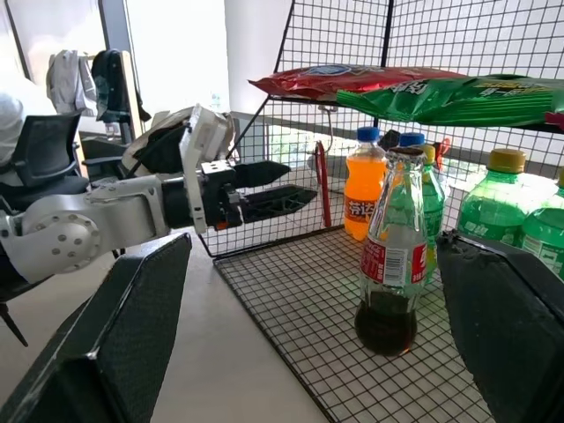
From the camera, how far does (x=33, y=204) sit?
0.281 metres

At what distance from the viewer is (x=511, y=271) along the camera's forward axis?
0.069m

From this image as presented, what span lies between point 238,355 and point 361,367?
10.5 cm

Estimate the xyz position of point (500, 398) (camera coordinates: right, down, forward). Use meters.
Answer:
(0.045, 0.039, 0.071)

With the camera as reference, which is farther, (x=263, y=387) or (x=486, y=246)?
(x=263, y=387)

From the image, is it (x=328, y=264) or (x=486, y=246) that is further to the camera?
(x=328, y=264)

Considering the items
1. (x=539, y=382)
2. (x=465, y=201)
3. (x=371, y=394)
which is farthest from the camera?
(x=465, y=201)

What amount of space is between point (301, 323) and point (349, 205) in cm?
19.0

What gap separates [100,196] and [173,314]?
0.251 m

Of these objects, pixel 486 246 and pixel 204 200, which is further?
pixel 204 200

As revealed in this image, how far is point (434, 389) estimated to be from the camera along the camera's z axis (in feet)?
0.861

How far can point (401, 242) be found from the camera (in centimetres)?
26.3

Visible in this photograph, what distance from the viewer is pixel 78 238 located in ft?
0.902

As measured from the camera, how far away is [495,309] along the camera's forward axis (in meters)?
0.071

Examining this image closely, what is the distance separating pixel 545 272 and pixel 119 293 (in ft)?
0.269

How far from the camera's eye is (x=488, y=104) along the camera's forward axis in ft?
0.536

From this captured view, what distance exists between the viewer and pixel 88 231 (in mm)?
280

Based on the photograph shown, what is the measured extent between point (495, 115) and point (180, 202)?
24.4 cm

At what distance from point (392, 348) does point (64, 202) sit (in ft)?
0.962

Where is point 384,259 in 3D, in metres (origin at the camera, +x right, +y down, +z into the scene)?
(0.081, 0.038, 0.268)

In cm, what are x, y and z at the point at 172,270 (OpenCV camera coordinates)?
(-2.7, 1.5, 8.7)

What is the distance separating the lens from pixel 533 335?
61 millimetres

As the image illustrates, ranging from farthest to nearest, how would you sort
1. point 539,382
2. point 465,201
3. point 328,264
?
point 328,264 → point 465,201 → point 539,382
